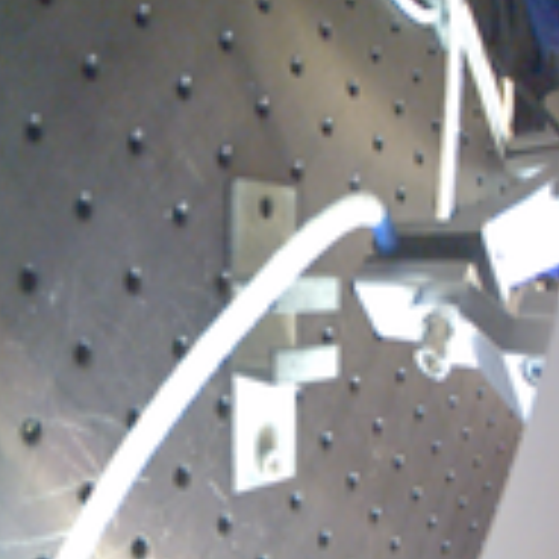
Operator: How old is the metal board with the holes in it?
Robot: The photo doesn't show how old the board is.
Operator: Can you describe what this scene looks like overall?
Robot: The photo shows a grey metal surface covered in a regular grid of holes, with metal plates and other hardware fixed to it. A thick white cable or tube curves up from the lower left to a blue-ended connection on the right. Bright light washes out some of the parts.
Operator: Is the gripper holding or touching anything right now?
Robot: No gripper fingers can be clearly made out, so I can't see it holding or touching anything.
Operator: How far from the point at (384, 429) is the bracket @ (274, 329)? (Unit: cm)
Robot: 7.8
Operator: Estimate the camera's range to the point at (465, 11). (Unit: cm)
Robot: 28.8
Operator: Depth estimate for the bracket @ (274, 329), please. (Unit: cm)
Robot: 17.5
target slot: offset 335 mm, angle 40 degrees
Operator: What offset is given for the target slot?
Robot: 335 mm
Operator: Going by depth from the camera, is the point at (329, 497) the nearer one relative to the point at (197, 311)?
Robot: No.
